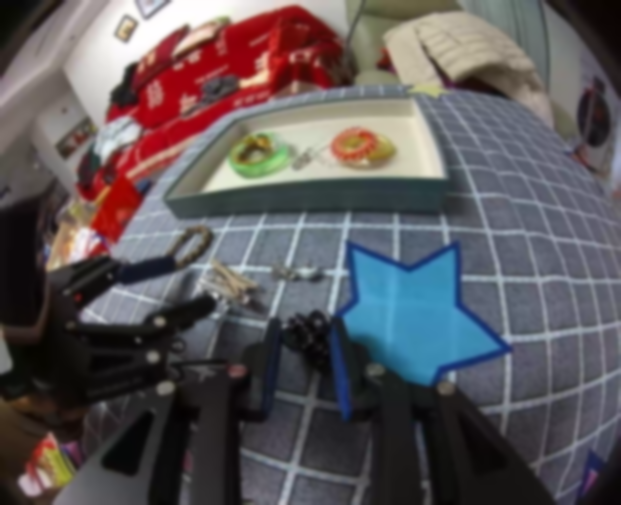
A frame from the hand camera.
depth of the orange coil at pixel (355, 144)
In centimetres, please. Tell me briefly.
About 21.8 cm from the camera.
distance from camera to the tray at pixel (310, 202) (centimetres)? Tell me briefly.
About 19.5 cm.
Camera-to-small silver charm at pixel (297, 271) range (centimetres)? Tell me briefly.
I'd estimate 16.8 cm.
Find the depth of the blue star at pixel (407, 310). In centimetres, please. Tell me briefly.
Estimated at 13.5 cm.
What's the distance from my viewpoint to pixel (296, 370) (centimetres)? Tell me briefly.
It's 13.3 cm away.
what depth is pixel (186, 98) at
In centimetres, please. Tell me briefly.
Close to 135.5 cm.
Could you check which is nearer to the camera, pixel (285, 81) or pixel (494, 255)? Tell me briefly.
Pixel (494, 255) is closer to the camera.
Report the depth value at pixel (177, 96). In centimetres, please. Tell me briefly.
Pixel (177, 96) sits about 135.2 cm away.
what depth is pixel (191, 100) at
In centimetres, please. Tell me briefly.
Estimated at 135.4 cm.
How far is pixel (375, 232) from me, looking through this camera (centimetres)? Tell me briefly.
I'd estimate 17.5 cm.
